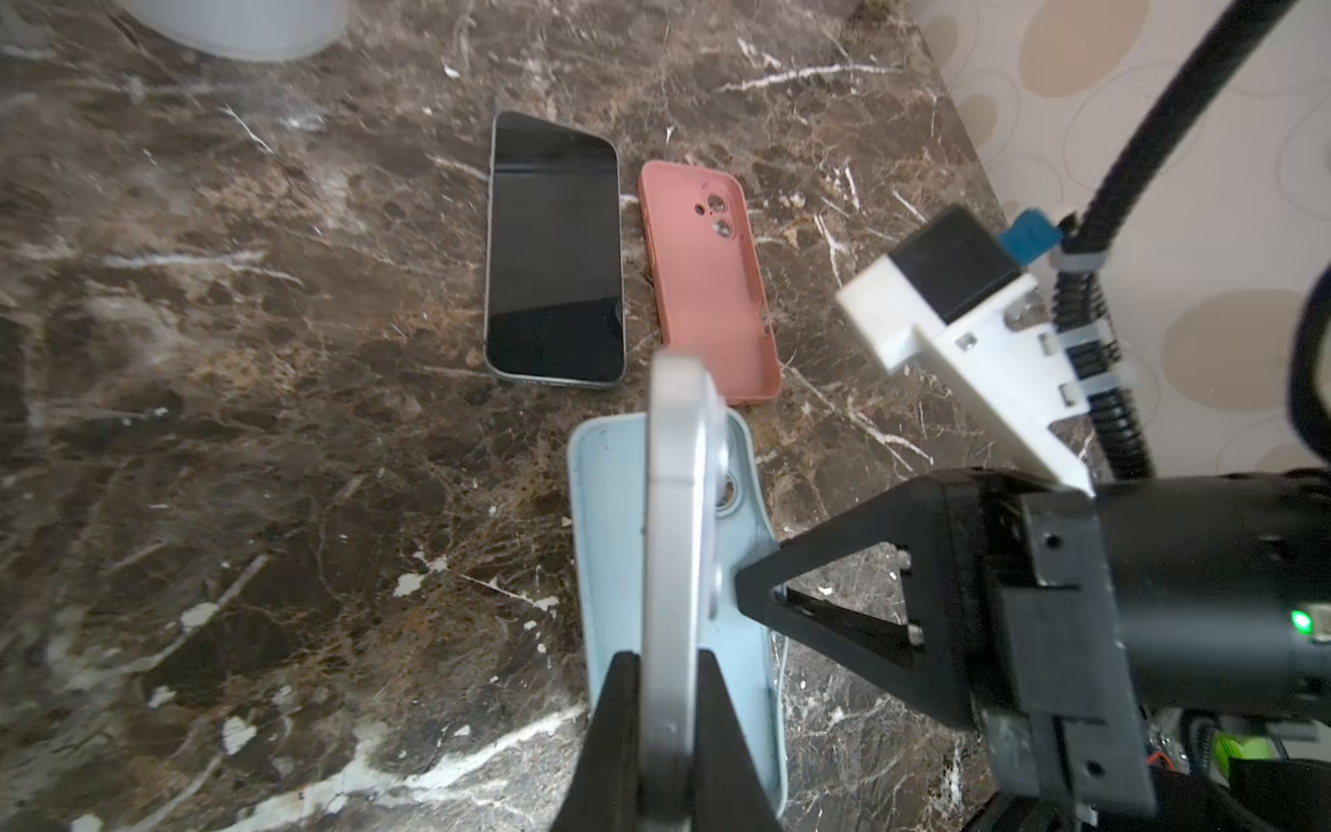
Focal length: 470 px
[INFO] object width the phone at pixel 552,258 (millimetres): 70
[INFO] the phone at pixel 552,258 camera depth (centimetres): 24.7
